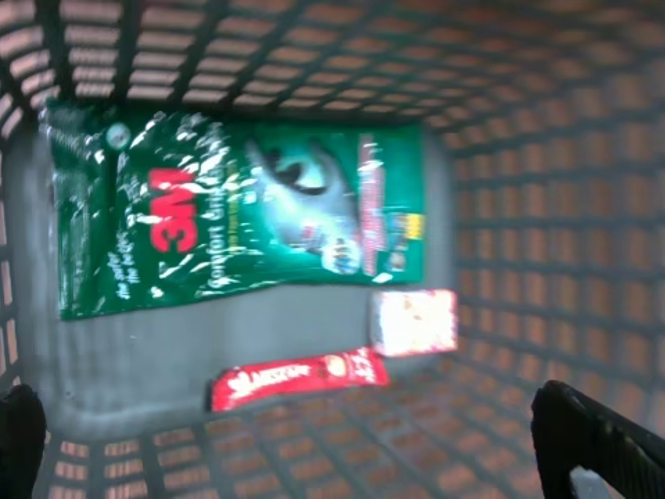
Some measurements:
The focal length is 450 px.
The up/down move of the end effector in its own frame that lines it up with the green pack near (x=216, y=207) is 43 mm down.
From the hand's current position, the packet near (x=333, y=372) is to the right.
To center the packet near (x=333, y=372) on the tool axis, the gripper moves 27 mm to the right and 176 mm down.
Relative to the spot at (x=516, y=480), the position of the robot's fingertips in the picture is higher.
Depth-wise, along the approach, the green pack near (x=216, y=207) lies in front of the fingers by 236 mm.
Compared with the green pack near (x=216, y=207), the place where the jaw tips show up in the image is lower.
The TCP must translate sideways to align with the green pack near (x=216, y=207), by 60 mm to the left.
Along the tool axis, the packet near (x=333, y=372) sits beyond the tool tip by 213 mm.
